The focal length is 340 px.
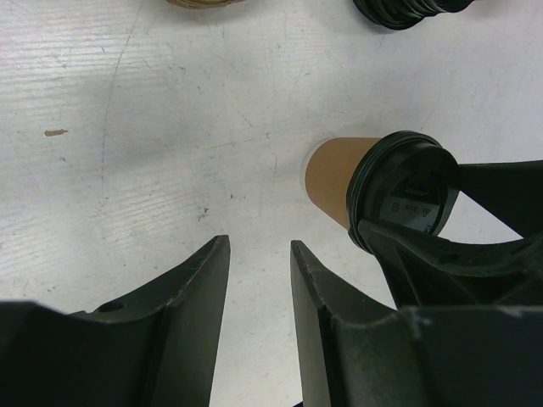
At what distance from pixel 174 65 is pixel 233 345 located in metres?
0.250

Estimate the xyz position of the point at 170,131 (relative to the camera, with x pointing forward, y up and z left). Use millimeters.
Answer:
(236, 54, 71)

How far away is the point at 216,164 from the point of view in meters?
0.259

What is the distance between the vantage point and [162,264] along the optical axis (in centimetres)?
26.4

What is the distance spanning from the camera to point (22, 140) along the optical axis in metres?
0.200

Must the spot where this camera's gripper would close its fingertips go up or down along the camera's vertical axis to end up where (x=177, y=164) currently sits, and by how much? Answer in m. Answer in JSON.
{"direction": "up", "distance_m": 0.048}

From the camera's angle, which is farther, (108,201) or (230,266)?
(230,266)

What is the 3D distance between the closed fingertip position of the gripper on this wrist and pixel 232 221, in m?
0.133

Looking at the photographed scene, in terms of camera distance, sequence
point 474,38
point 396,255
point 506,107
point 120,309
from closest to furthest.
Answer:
point 120,309 → point 396,255 → point 474,38 → point 506,107

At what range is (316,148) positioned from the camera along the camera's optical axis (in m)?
0.293

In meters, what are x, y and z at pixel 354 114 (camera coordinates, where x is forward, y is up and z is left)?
(0.300, 0.084, -0.076)

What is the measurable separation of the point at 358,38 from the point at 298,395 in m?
0.379

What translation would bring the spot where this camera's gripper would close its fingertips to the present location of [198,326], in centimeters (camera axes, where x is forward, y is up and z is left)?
(-5.6, -1.7, 1.5)

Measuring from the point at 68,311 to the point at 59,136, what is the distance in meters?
0.127

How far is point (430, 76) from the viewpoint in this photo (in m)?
0.326

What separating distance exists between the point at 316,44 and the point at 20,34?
0.196 meters

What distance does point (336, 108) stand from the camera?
29.0cm

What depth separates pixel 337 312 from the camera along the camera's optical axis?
0.233 ft

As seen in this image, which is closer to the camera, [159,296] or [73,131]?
[159,296]

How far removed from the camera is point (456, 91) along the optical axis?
1.138 feet

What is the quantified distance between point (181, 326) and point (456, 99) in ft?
1.239

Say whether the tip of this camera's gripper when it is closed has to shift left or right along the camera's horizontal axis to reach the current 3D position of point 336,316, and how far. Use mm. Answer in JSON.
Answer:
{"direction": "right", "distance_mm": 18}

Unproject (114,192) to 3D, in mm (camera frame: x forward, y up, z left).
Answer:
(232, 11, 109)

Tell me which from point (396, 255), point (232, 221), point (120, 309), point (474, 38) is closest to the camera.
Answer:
point (120, 309)

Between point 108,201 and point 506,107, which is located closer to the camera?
point 108,201

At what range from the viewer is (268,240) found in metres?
0.301

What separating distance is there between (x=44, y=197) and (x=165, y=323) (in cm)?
19.7
